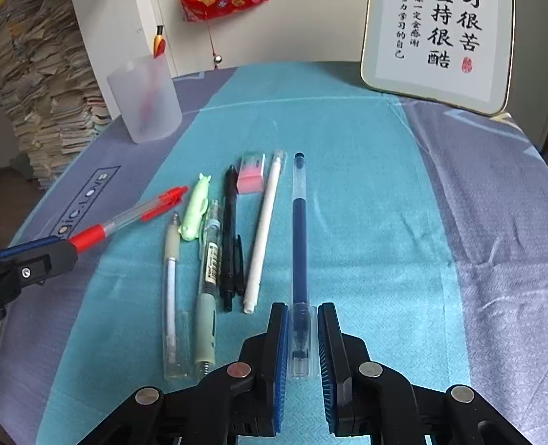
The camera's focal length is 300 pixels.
50 centimetres: is the framed calligraphy plaque located at (438, 27) farther than that from the camera? Format: JSON
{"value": false}
I need to know which of point (276, 135) and point (132, 316) is farther from the camera. Format: JSON
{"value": "point (276, 135)"}
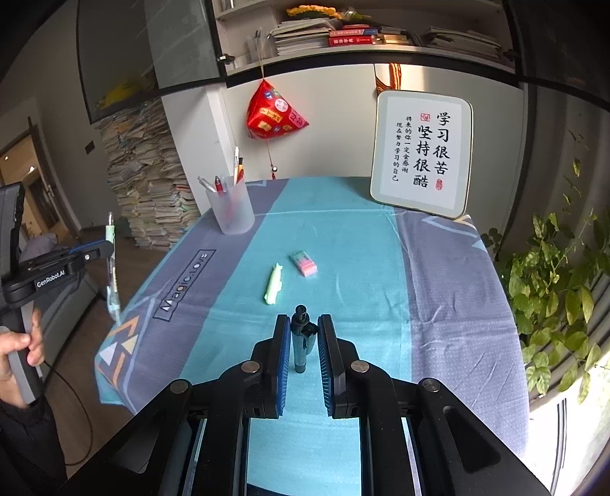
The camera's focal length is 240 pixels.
40 centimetres: is point (353, 121) farther than that from the camera? Format: JSON
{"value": true}
I need to know which of the green highlighter located at (273, 284) and the framed calligraphy board located at (421, 153) is farther from the camera. Format: JSON
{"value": "framed calligraphy board"}
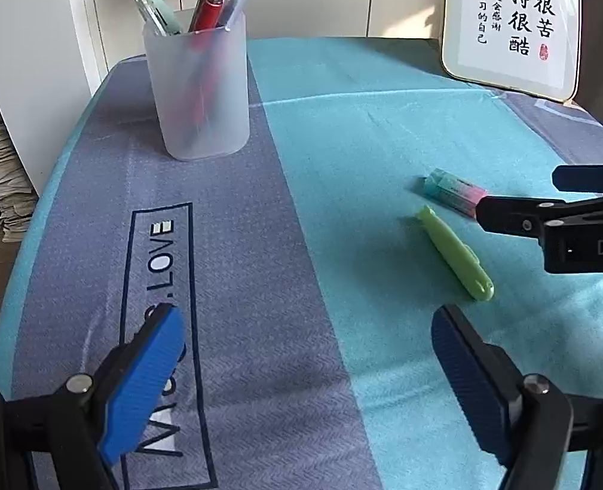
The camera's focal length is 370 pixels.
50 centimetres: is the frosted pen cup located at (198, 90) farther than that from the camera? Format: JSON
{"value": false}
I need to know which of the pastel eraser located at (452, 192) and the green highlighter located at (455, 251) is farther from the camera. Format: JSON
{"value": "pastel eraser"}
